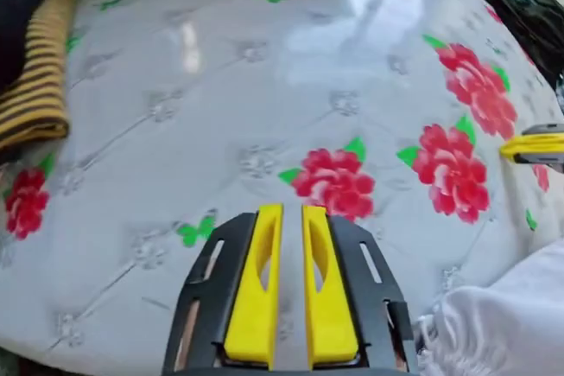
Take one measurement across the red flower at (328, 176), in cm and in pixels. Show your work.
Actual size: about 8.8 cm
Edges: (302, 167), (372, 193)
Size in pixels = sqrt((372 - 302)^2 + (193 - 167)^2) = 75 px
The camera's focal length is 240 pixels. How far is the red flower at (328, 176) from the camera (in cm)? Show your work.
Distance = focal length * actual size / size in pixels = 240 * 8.8 / 75 = 28.2 cm
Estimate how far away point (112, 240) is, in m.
0.213
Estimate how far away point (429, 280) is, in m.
0.265
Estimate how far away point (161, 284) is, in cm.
21.5
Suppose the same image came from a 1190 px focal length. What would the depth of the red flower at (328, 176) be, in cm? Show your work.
Distance = focal length * actual size / size in pixels = 1190 * 8.8 / 75 = 139.6 cm
